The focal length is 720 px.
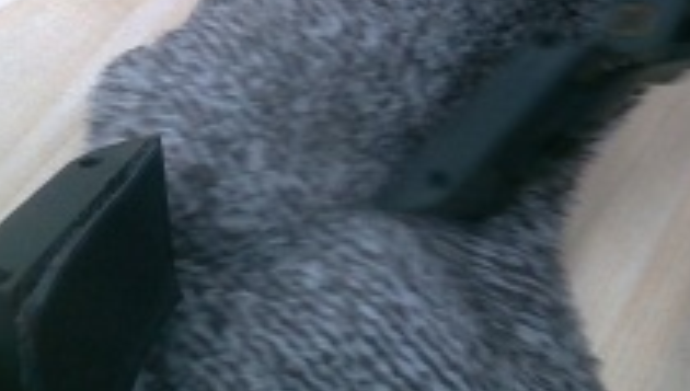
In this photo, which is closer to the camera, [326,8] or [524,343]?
[524,343]

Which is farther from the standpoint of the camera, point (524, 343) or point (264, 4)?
point (264, 4)

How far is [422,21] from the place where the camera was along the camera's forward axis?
0.409 ft

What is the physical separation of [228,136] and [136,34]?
81 millimetres

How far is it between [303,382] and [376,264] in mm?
18

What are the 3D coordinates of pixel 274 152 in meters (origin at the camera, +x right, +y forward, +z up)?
(-0.010, 0.104, 0.006)

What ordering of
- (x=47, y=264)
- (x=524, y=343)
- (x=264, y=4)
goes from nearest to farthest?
(x=47, y=264), (x=524, y=343), (x=264, y=4)

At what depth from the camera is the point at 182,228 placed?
101 mm

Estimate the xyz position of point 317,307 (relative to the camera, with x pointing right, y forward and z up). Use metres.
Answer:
(-0.003, 0.092, -0.014)

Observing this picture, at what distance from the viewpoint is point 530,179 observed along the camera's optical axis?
0.351 feet

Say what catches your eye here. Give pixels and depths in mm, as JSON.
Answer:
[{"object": "knit", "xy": [363, 280], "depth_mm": 93}]

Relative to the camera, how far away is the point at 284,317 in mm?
92

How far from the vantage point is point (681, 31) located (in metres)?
0.099

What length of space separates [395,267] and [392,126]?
0.118ft

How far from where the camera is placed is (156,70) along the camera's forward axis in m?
0.112

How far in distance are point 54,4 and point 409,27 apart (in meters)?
0.098

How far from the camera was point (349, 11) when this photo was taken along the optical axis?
12.5cm

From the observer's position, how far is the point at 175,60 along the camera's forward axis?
11.3 centimetres
